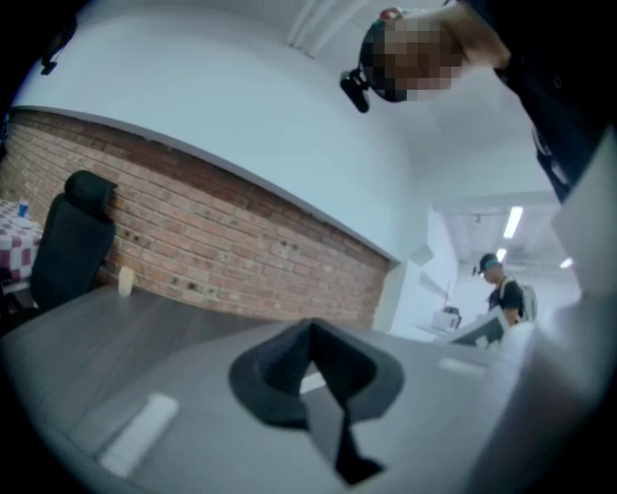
Roughly how far is the surface at column 203, row 153 from the surface at column 389, row 289 in the actual scene (inches)? Digits only. Answer: 62.8
Depth of the surface at column 219, row 163 from the viewer (inches)? Digits only. Answer: 20.4
Depth estimate for the surface at column 436, row 289, please. [inches] Digits only. Answer: 87.6
the surface at column 389, row 289 further than 20 in from cam Answer: Yes
How far apart are the surface at column 436, row 289 and the surface at column 330, row 111 in real space, point to point (inches)? Digits only. Answer: 128.9
Please report the distance between the lens and the surface at column 321, row 309. [inches] Digits only. Answer: 34.9
Depth estimate for the surface at column 231, row 220, please. [inches] Digits only. Answer: 24.5
